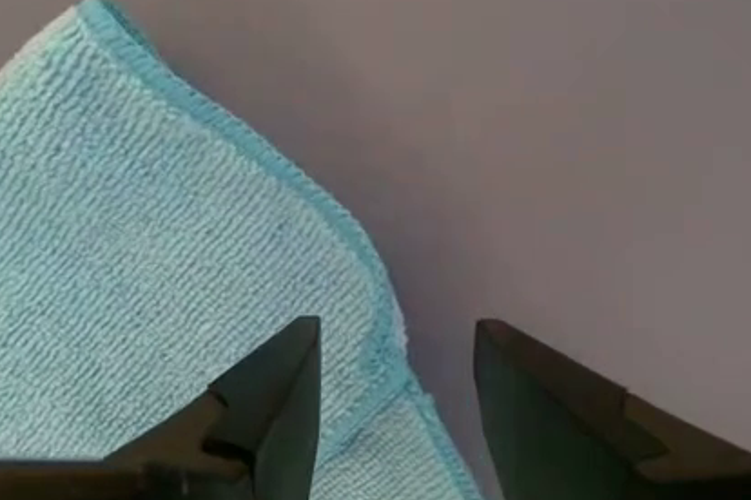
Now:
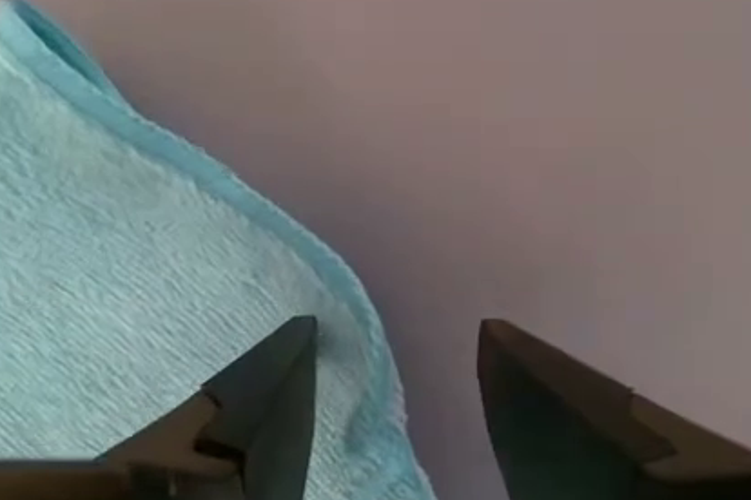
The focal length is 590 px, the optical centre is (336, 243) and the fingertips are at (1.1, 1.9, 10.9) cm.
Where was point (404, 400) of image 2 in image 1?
[405, 327]
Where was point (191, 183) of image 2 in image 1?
[230, 145]
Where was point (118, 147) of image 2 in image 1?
[175, 115]
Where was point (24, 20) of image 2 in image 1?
[108, 11]
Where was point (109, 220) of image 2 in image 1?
[162, 174]
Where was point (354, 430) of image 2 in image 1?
[363, 350]
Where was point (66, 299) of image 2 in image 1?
[122, 239]
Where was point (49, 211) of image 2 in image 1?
[115, 164]
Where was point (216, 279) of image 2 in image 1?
[248, 227]
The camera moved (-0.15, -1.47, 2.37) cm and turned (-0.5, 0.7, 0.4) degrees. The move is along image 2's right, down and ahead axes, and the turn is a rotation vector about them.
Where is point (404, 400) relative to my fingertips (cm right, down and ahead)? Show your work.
In image 1: (405, 327)
Lens distortion: small
Without the rotation = (405, 327) rotated by (0.5, -0.7, -0.4) degrees = (398, 321)
Disparity in y = 321 - 400 = -79 px
Pixels from centre = 321 - 243 = 78 px
Depth = (focal length * move down - pixels from centre * move ahead) / disparity = (590 * (-1.47) - 78 * 2.37) / (-79) = (-867.3 - 184.86) / (-79) = -1052.16 / (-79) = 13.3 cm
Right of the camera = (x - centre x) * depth / focal length = (404 - 336) * 13.3 / 590 = 1.5 cm
Down from the camera = (y - centre y) * depth / focal length = (400 - 243) * 13.3 / 590 = 3.5 cm
Offset = (right, down, depth) - fingertips = (1.5, 3.5, 13.3) - (1.1, 1.9, 10.9) = (0.4, 1.6, 2.4) cm
If I closed now, would that point be between the fingertips? no
